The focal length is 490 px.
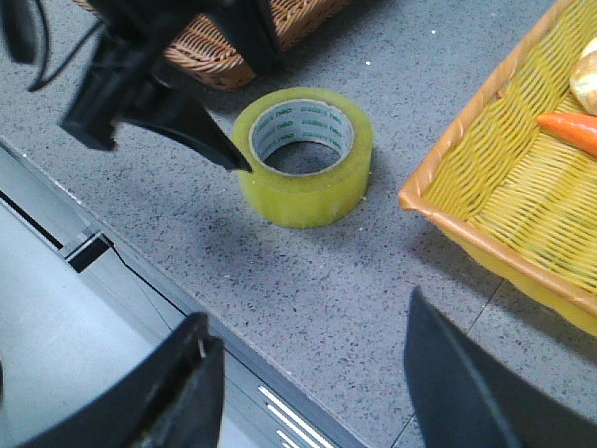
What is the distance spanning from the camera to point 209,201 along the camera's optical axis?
0.407 metres

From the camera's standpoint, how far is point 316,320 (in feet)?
1.133

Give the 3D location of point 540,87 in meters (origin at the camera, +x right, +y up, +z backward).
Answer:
(0.202, 0.114, -0.410)

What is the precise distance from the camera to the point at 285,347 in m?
0.336

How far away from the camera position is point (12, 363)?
46.83 inches

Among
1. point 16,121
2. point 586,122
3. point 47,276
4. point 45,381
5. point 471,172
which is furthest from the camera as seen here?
point 47,276

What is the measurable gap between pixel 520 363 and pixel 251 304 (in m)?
0.183

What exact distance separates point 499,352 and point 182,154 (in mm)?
297

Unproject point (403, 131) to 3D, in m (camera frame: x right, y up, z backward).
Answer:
(0.094, 0.083, -0.441)

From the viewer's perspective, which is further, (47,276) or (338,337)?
(47,276)

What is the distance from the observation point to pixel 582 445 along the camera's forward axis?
0.062 metres

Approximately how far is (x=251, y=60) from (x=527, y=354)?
0.260 meters

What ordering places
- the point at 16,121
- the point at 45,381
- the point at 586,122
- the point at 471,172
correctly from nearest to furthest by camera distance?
1. the point at 471,172
2. the point at 586,122
3. the point at 16,121
4. the point at 45,381

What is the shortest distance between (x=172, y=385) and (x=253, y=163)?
0.291 metres

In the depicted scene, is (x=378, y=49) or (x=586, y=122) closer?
(x=586, y=122)

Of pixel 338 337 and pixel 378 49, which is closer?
pixel 338 337

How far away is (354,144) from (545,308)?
0.577ft

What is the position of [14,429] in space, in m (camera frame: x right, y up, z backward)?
(-0.621, -0.449, -1.102)

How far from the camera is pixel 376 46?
506 millimetres

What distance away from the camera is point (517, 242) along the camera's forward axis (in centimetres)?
35.5

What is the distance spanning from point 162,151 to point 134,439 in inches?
15.61

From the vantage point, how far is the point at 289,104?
40.2 centimetres

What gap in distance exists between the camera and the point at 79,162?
436 millimetres
